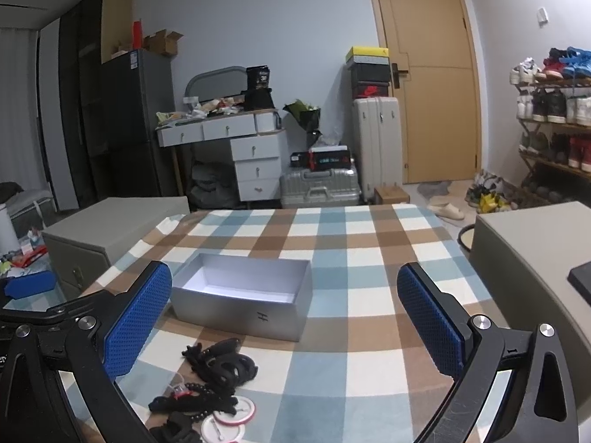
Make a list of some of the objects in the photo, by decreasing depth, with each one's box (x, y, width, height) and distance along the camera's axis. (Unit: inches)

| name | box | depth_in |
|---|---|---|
| black refrigerator | [100, 49, 78, 148] | 70.6 |
| silver suitcase | [280, 161, 81, 47] | 63.3 |
| yellow shoe box | [346, 46, 43, 15] | 62.7 |
| gray rectangular box | [42, 197, 147, 103] | 20.0 |
| gray rectangular box | [171, 253, 141, 88] | 14.8 |
| black hair tie | [148, 383, 89, 39] | 7.6 |

